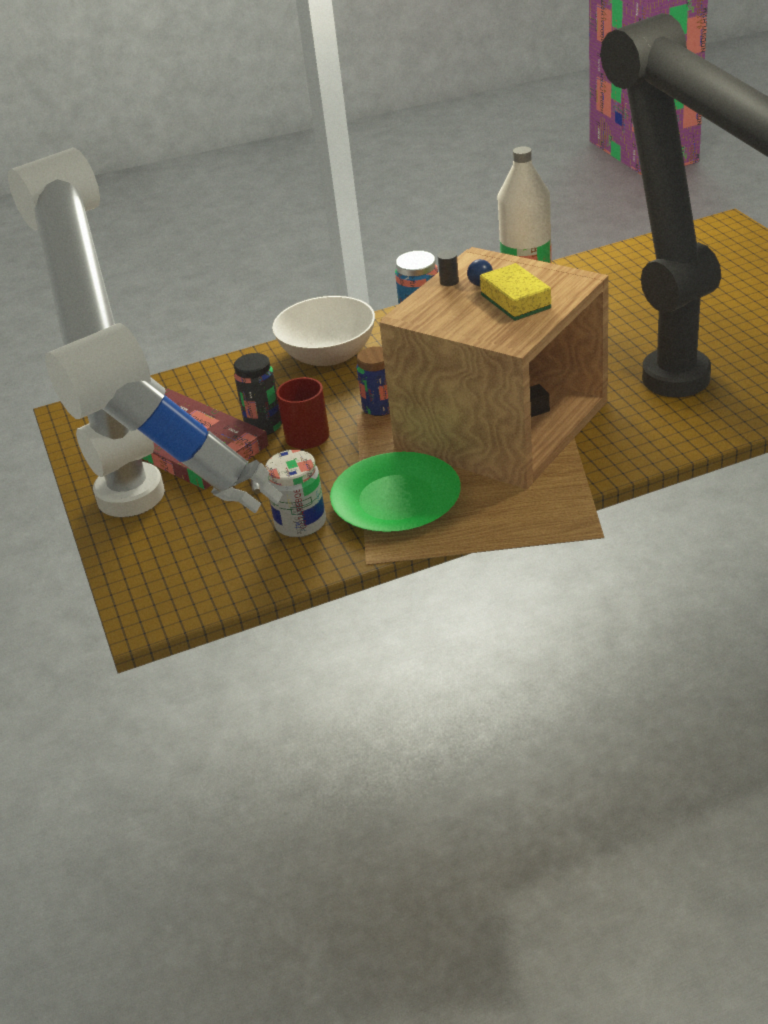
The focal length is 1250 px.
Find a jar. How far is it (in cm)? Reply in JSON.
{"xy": [257, 392], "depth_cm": 197.9}
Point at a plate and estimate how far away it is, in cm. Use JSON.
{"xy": [395, 491], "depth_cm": 187.3}
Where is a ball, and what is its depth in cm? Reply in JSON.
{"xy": [478, 270], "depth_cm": 185.9}
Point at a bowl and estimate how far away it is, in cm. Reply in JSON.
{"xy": [324, 329], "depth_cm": 225.8}
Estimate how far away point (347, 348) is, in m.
2.127
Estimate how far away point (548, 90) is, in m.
4.985
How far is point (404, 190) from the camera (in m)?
4.372
